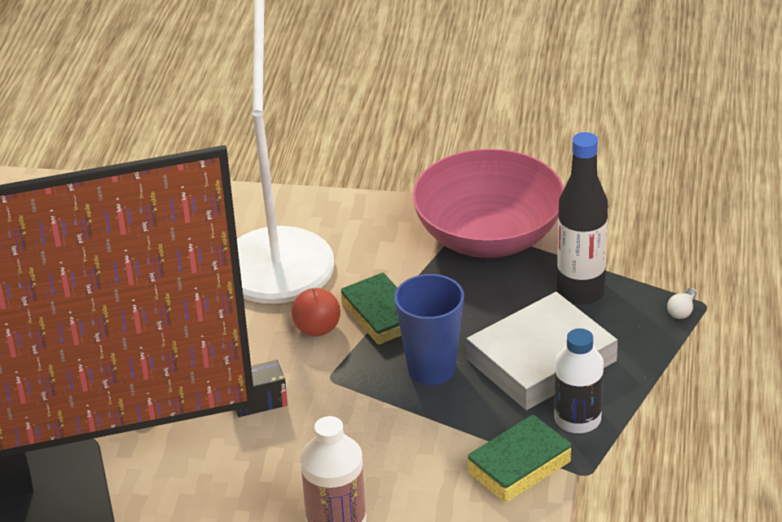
The bowl near column 488, row 201 lies at roughly 2.60 m from the camera.
The z-distance from the camera to the sponge near column 374, row 307 is 2.42 m.
The camera depth at the box near column 533, row 347 is 2.33 m.
In this image, the depth of the bulb near column 682, row 304 is roughly 2.39 m.
The extra depth of point column 614, row 37 over point column 705, row 372 is 0.86 m.
Between point column 667, row 285 and point column 205, row 282, the object deeper in the scene is point column 667, row 285.
